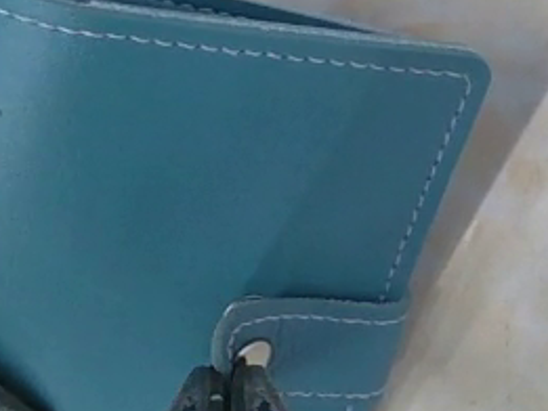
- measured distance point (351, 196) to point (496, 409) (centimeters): 5.2
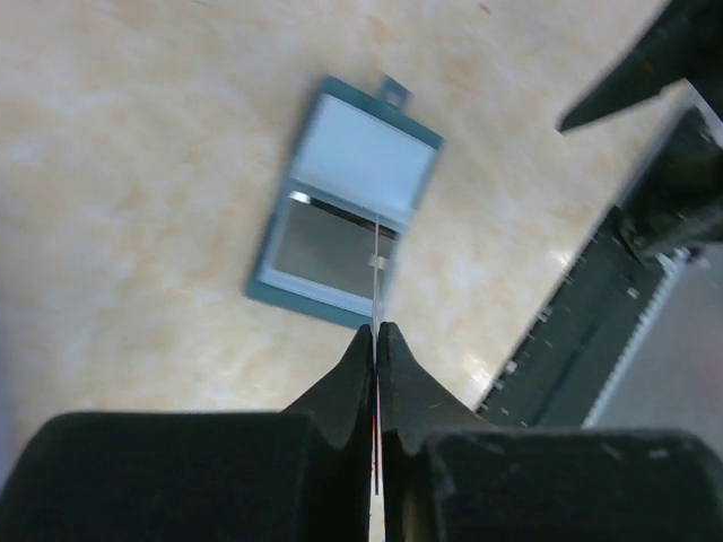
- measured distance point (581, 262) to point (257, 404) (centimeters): 33.3
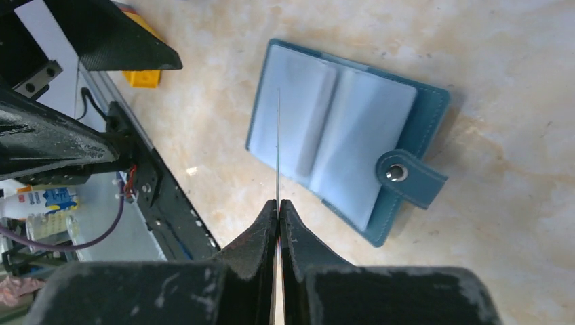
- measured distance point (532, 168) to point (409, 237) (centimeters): 7.8
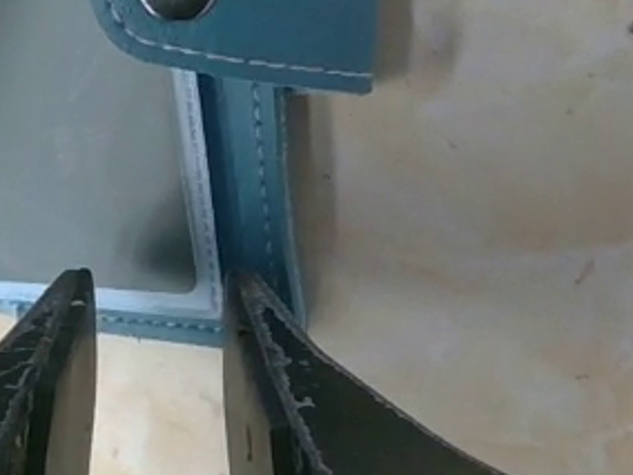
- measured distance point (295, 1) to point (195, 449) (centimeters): 8.8
